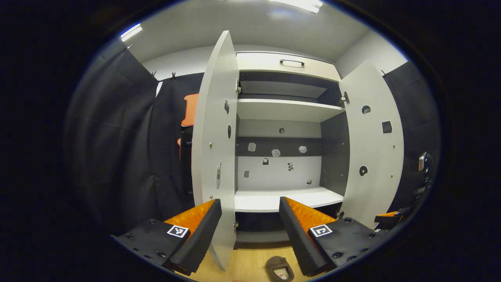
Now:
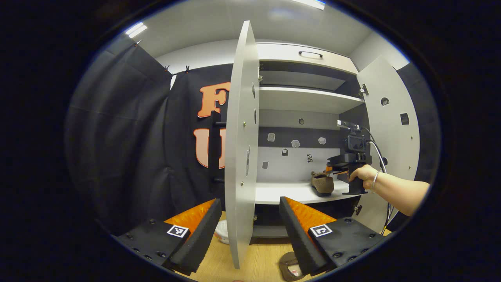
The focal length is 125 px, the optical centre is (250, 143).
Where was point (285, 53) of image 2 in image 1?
[266, 62]
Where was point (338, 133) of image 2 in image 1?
[319, 142]
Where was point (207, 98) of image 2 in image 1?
[191, 107]
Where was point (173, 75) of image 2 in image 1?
[159, 82]
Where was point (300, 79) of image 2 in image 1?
[281, 89]
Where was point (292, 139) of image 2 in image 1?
[272, 148]
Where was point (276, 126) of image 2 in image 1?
[257, 136]
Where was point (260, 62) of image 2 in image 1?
[241, 72]
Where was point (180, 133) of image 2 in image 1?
[164, 141]
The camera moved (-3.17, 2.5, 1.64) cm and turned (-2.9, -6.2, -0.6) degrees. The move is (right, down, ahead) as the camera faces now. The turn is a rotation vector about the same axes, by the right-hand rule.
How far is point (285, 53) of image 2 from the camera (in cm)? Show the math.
Match in image 1: (266, 62)
Lens distortion: too large to triangulate
Estimated depth ≈ 41.9 cm
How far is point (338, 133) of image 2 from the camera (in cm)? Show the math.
Match in image 1: (319, 142)
Lens distortion: too large to triangulate
Estimated depth ≈ 62.2 cm
